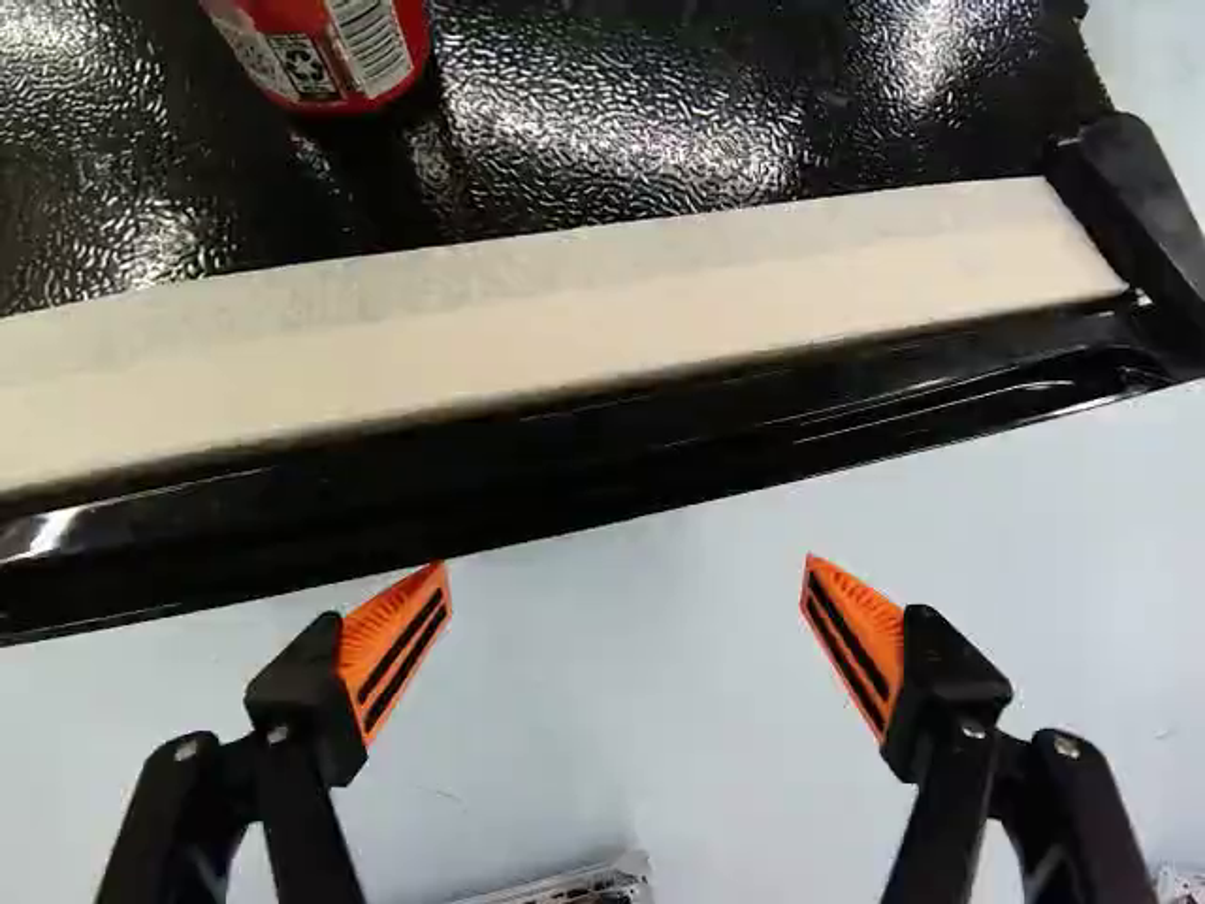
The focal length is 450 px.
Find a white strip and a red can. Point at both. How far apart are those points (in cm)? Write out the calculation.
White strip: at (290, 353), depth: about 12.9 cm
Red can: at (321, 55), depth: about 12.5 cm
Gap in the image plane: about 8.6 cm
Depth gap = 12.9 - 12.5 = 0.4 cm
Total distance = sqrt(gap in the image plane^2 + depth gap^2) = sqrt(8.6^2 + 0.4^2) = 8.6 cm
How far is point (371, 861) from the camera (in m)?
0.778
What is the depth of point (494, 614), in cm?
86.2
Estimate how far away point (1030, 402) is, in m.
0.171
